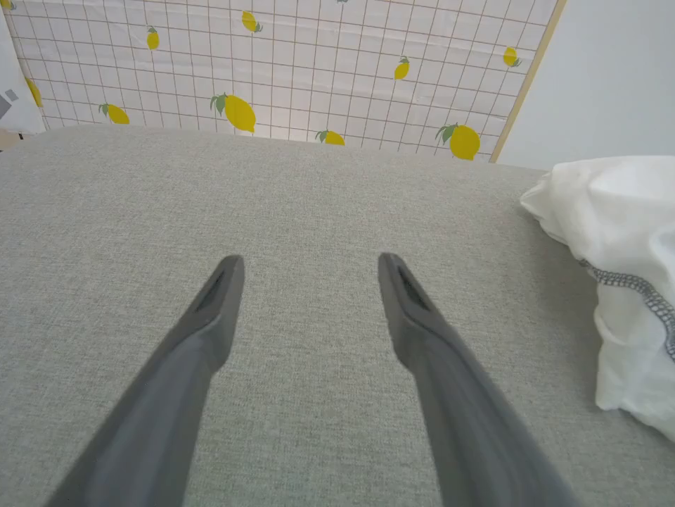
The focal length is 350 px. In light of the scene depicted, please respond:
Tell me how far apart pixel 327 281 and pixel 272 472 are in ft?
0.366

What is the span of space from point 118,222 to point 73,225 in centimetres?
3.2

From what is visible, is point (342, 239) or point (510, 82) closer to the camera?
point (342, 239)

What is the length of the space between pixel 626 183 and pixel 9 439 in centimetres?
36.0

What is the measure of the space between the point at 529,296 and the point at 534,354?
0.156 ft

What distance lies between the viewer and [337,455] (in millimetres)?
153

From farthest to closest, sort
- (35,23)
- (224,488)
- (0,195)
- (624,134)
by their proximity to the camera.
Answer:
(624,134), (35,23), (0,195), (224,488)

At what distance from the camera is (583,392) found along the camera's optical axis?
19.5 cm

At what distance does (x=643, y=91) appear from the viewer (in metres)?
1.009

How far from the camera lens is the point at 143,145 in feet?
1.135

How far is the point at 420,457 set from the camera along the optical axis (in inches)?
6.24

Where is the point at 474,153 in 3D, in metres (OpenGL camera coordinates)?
(0.356, 0.264, -0.931)

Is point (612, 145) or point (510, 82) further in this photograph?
point (612, 145)

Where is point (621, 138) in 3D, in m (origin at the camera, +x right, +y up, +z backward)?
(0.860, 0.351, -1.100)

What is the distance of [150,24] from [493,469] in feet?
3.231

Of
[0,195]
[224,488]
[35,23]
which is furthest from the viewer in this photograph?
[35,23]

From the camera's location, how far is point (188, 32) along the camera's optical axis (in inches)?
29.09

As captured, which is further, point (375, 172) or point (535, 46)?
point (535, 46)

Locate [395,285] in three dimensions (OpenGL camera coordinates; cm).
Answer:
(1.5, -0.9, -9.6)

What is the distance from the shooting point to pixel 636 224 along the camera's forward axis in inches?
7.84

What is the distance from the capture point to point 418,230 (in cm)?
28.0

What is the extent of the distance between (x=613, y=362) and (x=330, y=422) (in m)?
0.147

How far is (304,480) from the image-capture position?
0.144 m
